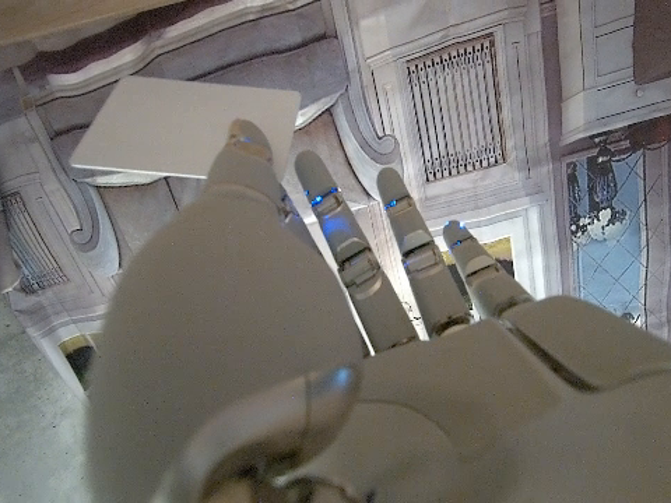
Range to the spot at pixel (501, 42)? It's about 48.1 cm away.
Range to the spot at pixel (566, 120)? It's about 49.1 cm away.
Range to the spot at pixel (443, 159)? It's about 53.2 cm away.
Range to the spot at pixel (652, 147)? It's about 47.8 cm away.
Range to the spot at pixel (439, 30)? It's about 49.0 cm away.
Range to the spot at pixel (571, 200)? It's about 51.3 cm away.
